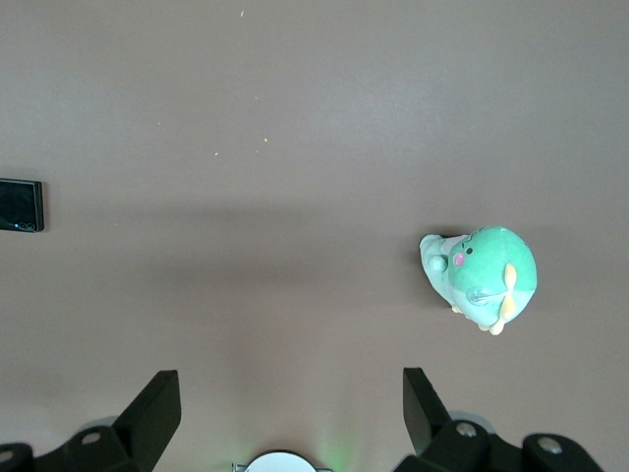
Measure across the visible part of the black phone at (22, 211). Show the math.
True span: about 8.3 cm
Opposite edges: (22, 180), (22, 231)
Span in the image = 231 - 180 = 51 px
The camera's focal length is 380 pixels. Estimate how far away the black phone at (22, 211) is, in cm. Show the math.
Distance from the camera = focal length * true span / span in the image = 380 * 8.3 / 51 = 61.8 cm
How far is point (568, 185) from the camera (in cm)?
58.3
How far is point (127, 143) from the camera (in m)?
0.591
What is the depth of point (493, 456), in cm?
9.8
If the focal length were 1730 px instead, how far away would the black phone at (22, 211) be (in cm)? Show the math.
Distance from the camera = focal length * true span / span in the image = 1730 * 8.3 / 51 = 281.5 cm
